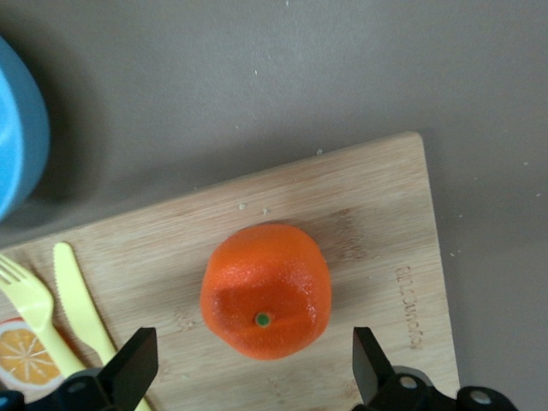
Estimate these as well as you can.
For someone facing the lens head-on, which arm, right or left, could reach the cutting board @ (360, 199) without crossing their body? Left.
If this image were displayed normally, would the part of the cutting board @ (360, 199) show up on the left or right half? Right.
